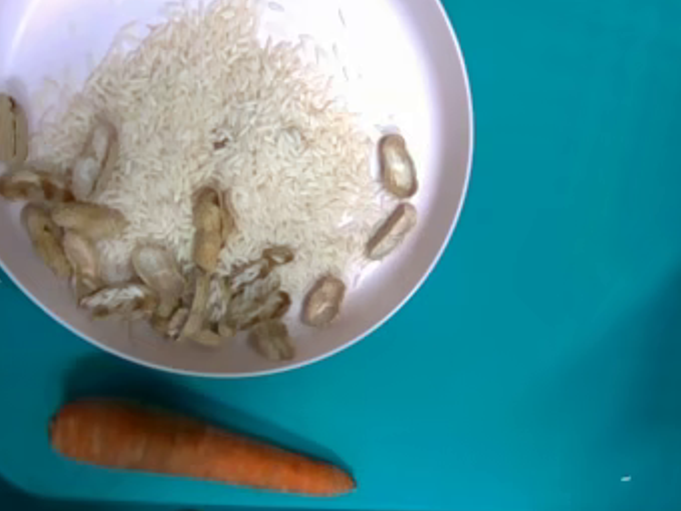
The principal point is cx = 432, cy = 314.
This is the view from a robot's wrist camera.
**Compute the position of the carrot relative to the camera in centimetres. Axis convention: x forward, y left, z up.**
(24.7, 12.2, -4.5)

